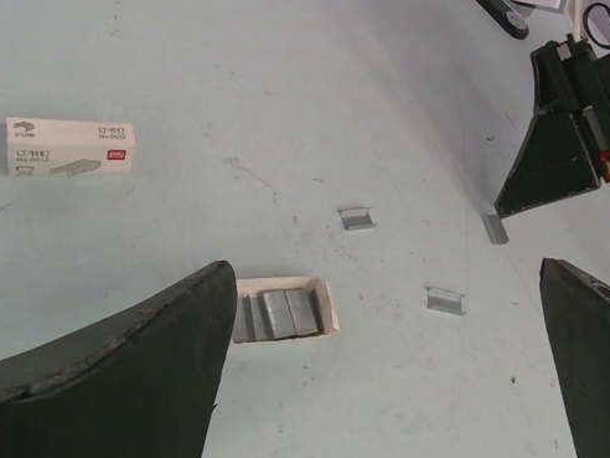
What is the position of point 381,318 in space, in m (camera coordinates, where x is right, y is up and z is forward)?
(0.047, -0.054, 0.320)

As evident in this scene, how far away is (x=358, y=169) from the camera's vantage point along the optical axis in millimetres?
375

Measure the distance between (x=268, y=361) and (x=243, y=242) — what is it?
70 millimetres

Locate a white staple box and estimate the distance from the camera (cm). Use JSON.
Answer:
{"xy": [68, 147], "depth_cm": 27.4}

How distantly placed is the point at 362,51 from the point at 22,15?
0.239 metres

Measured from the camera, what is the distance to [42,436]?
75mm

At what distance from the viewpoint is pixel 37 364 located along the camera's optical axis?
89 mm

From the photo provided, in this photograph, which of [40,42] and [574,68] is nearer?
[574,68]

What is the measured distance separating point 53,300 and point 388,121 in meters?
0.261

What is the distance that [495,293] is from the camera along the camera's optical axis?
36.3cm

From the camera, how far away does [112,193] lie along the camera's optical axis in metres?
0.302

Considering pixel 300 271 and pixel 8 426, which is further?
pixel 300 271

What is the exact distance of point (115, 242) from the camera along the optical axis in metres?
0.289

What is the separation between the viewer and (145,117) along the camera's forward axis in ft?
1.095

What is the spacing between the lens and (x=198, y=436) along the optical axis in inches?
5.08

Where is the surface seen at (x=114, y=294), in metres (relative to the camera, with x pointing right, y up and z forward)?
(-0.089, -0.031, 0.275)

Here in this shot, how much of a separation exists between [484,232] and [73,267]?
0.887 ft

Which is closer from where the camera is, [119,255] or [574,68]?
[119,255]
